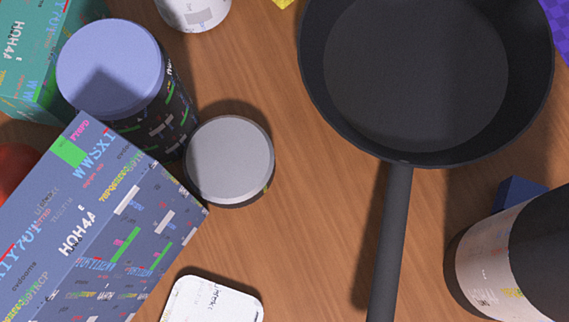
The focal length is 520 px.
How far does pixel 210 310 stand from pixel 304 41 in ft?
0.870

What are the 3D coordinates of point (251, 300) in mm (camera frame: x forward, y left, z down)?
(463, 29, 124)

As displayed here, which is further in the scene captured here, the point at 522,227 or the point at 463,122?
the point at 463,122

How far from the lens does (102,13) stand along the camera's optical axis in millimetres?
537

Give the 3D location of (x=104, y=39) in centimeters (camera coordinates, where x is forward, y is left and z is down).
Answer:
(38.7, 13.4, -9.0)

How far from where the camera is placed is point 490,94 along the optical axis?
51.6 centimetres

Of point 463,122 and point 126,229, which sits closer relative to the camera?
point 126,229

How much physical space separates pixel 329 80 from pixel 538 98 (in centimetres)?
19.4

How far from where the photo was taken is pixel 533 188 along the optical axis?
1.516 feet

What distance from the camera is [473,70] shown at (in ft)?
1.717

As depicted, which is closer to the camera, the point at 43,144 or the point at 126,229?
the point at 126,229

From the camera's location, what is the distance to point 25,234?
0.986 feet

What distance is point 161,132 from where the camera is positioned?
1.411 ft

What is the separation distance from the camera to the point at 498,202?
18.86 inches

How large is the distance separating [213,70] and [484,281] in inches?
12.78

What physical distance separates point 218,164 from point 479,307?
0.828 ft

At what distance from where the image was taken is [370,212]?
49.3cm
